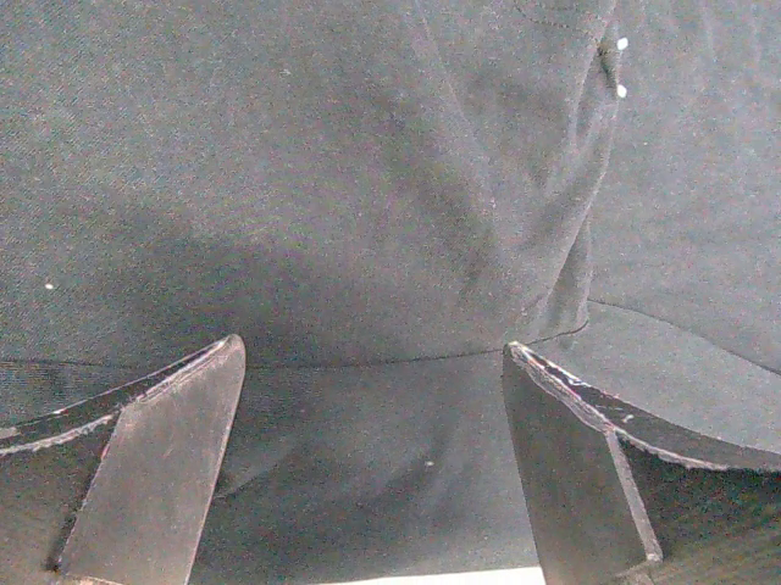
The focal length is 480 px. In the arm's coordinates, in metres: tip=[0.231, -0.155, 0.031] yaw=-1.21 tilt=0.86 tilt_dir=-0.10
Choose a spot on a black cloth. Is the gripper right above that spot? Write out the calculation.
Black cloth: at (354, 185)
Spot straight below the gripper: (342, 337)
Gap right in the picture ≈ 0.004 m
Gap up in the picture ≈ 0.053 m
Picture right, in the arm's axes = (cos(yaw), sin(yaw)) = (cos(-1.21), sin(-1.21)) = (0.353, -0.936)
Picture up, in the arm's axes = (-sin(yaw), cos(yaw)) = (0.936, 0.353)
Move = gap right × picture right + gap up × picture up = 0.004 × (0.353, -0.936) + 0.053 × (0.936, 0.353) = (0.051, 0.015) m
New position = tip + move = (0.231, -0.155) + (0.051, 0.015) = (0.282, -0.140) m
Distance to move = √(0.051² + 0.015²) = 0.053 m
Lined up (within 0.02 m)? 0.053 ≥ 0.02, so no
